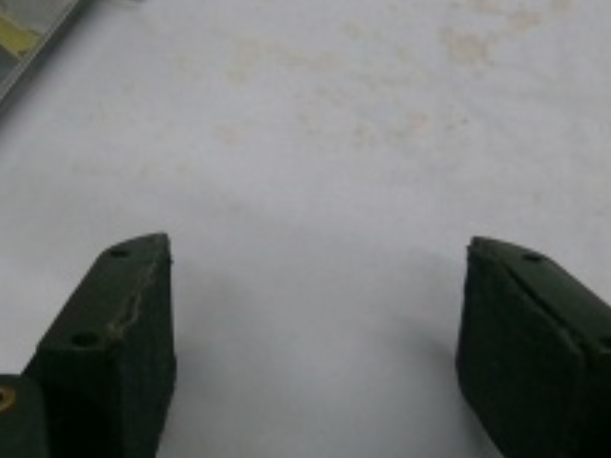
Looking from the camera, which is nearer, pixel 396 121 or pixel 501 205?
pixel 501 205

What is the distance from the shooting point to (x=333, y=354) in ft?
0.368

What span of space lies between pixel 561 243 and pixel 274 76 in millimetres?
70

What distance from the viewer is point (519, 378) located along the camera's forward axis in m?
0.080

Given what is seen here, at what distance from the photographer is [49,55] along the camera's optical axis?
14.4 cm

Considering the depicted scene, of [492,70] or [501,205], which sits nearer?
[501,205]

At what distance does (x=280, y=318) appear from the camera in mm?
102

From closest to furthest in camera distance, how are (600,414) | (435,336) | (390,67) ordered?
1. (600,414)
2. (435,336)
3. (390,67)

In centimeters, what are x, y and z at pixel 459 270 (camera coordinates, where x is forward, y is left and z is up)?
(10.6, -2.4, -0.7)

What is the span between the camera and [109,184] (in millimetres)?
113

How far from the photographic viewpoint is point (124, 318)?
0.238 ft

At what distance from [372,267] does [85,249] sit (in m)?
0.047

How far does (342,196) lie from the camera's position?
0.411 ft

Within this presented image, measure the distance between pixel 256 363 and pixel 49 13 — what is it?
8.9 centimetres

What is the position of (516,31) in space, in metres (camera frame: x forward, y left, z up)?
(0.159, -0.049, 0.046)

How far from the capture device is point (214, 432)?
0.088m

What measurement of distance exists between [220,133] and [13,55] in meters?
0.044

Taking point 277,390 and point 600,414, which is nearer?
point 600,414

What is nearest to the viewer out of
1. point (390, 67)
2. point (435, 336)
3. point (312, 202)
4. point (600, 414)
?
point (600, 414)

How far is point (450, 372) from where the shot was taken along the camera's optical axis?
9.8 centimetres

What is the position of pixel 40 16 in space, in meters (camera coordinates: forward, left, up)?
(0.133, 0.055, 0.044)

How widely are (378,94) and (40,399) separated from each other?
0.103 meters

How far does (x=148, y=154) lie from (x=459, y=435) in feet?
0.237
